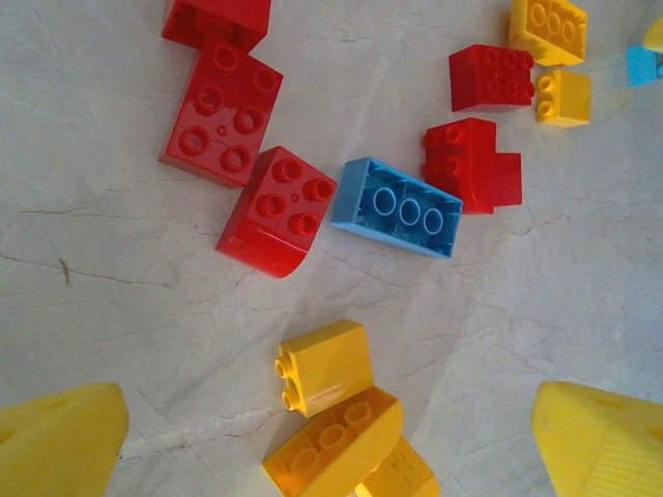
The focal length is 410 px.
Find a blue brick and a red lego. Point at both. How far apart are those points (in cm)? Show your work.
Blue brick: pixel (385, 206), depth ≈ 19.0 cm
Red lego: pixel (270, 230), depth ≈ 16.3 cm
Difference across the image ≈ 5.2 cm
Depth difference = 19.0 - 16.3 = 2.7 cm
Total distance = sqrt(difference across the image^2 + depth difference^2) = sqrt(5.2^2 + 2.7^2) = 5.9 cm
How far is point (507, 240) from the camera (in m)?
0.27
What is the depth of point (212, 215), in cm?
16.9
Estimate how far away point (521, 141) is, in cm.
26.9
